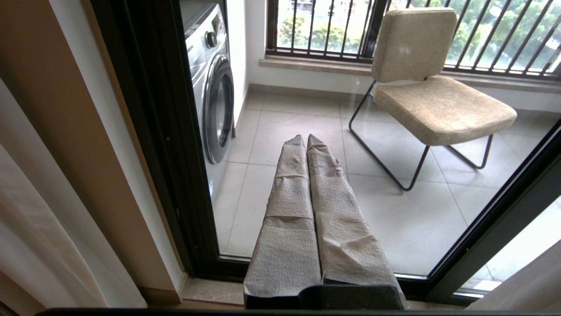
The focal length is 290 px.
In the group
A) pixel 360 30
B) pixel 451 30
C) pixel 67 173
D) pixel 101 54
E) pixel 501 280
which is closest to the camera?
pixel 101 54

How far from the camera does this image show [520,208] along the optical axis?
0.772 metres

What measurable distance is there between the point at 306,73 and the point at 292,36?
0.296 m

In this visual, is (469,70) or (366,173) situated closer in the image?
(366,173)

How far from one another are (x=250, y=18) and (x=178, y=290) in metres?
1.727

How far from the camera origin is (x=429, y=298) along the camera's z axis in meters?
1.178

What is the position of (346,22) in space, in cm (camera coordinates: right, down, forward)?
(44.4, -106.1, 206.8)

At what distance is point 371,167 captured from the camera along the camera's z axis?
1.792m

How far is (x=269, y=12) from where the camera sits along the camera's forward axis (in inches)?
80.09

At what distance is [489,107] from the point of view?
1610mm

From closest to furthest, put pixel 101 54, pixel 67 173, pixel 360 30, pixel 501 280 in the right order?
pixel 101 54 → pixel 67 173 → pixel 501 280 → pixel 360 30

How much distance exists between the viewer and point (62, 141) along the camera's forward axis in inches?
22.77

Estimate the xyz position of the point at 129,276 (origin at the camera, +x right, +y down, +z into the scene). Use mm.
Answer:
(-516, 357, 937)

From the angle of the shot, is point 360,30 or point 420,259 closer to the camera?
point 420,259

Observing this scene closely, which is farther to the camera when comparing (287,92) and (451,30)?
(287,92)

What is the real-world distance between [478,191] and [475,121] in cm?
45.5

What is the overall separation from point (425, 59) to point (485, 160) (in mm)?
732

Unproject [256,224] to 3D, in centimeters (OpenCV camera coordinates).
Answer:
(-14.7, 28.5, 144.6)

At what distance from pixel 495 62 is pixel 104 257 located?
2.707 meters

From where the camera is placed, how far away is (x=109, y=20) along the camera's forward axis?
503 mm

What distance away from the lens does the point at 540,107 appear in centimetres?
224.6

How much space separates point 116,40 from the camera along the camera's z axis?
0.525 metres

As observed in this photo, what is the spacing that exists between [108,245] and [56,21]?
59.4 cm
